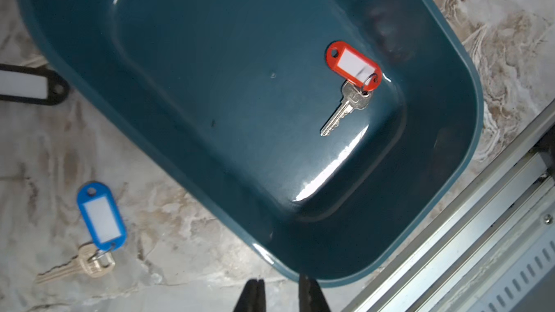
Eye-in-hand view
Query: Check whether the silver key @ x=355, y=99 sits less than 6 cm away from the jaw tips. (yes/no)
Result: no
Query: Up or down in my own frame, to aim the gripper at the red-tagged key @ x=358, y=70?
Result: up
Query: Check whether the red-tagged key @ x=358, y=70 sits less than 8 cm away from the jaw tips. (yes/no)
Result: no
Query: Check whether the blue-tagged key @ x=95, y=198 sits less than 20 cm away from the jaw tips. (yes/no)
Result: yes
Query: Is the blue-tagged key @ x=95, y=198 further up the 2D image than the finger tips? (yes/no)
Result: yes
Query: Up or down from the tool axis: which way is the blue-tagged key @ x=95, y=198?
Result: down
